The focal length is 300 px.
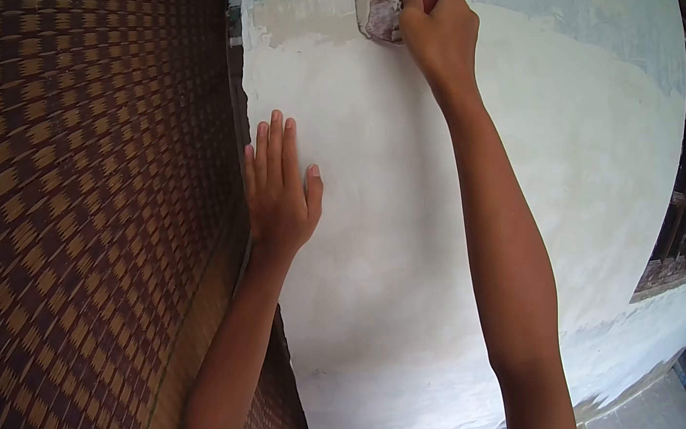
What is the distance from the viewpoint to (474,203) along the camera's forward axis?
235mm

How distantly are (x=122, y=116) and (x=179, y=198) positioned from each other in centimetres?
14.3

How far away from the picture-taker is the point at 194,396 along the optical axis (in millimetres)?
269

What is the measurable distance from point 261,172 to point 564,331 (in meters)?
0.76

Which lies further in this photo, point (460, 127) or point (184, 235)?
point (184, 235)

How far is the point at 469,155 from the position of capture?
0.756ft

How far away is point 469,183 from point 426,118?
140mm

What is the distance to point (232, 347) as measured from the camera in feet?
1.02

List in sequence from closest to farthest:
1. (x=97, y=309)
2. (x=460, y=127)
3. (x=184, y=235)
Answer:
(x=97, y=309), (x=460, y=127), (x=184, y=235)

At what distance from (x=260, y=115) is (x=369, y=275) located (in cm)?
27.6

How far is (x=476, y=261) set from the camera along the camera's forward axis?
245 millimetres

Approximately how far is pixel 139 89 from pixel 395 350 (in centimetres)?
57.8

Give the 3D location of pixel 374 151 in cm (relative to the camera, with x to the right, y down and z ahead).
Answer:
(3.9, -7.8, 36.2)

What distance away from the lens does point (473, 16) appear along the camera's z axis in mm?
215

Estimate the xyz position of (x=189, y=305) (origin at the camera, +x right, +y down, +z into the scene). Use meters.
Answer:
(-0.197, 0.115, 0.335)

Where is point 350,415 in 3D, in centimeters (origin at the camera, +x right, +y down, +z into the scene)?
(2.5, 52.6, 65.6)

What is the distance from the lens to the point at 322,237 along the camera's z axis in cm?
41.6

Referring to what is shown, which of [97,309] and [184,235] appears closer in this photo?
[97,309]

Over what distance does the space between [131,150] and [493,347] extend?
39.2 centimetres

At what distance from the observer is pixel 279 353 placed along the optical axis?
2.438 ft

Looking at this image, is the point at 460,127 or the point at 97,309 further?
the point at 460,127

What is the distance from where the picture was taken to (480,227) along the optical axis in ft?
0.76

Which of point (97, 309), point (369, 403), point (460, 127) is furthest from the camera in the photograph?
point (369, 403)
